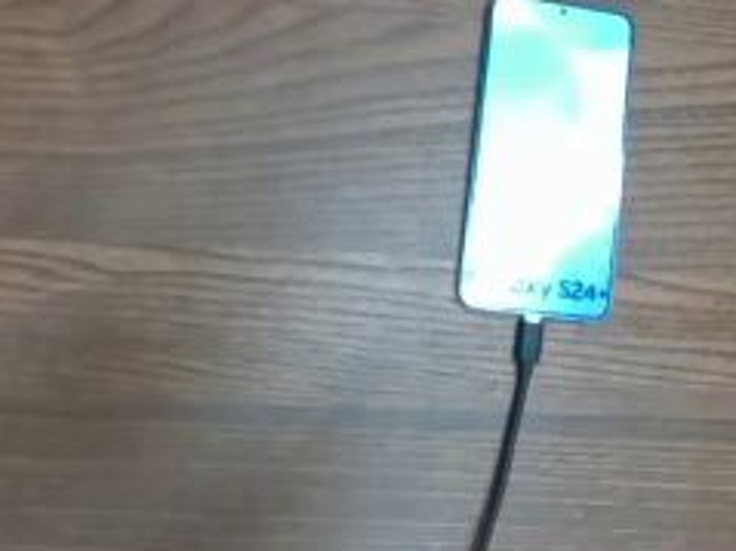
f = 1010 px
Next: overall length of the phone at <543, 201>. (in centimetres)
It's 15.5 cm long.
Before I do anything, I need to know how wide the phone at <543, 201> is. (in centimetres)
Somewhere near 7.4 cm.
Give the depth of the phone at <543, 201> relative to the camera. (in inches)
19.3 in, roughly.
